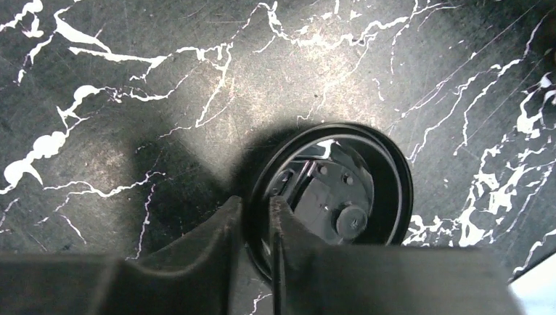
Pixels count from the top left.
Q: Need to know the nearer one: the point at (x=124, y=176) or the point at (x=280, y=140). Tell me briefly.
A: The point at (x=124, y=176) is closest.
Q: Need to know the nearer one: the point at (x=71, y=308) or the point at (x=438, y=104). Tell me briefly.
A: The point at (x=71, y=308) is closest.
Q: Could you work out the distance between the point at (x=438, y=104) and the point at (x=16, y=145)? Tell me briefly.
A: About 21.2 cm apart.
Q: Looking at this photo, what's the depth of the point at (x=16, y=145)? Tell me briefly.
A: Its depth is about 12.4 cm.
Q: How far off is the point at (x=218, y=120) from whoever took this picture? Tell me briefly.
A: I'd say 14.8 cm.
